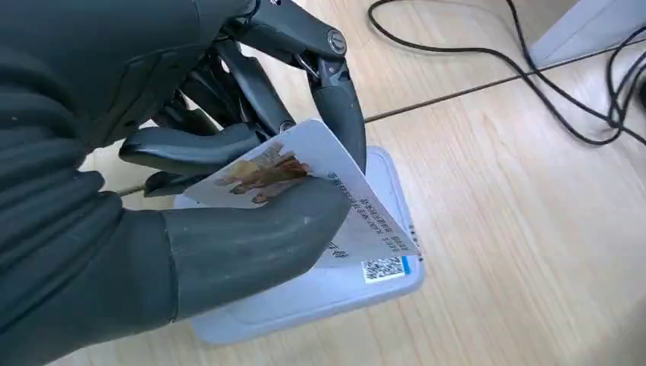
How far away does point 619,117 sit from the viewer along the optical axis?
307 millimetres

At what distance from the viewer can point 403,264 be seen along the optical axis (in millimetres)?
195

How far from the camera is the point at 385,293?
0.621 feet

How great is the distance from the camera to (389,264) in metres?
0.19

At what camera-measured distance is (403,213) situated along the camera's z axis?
202 mm

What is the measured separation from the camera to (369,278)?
189 mm

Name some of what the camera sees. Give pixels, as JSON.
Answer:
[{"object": "card", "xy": [267, 171]}]
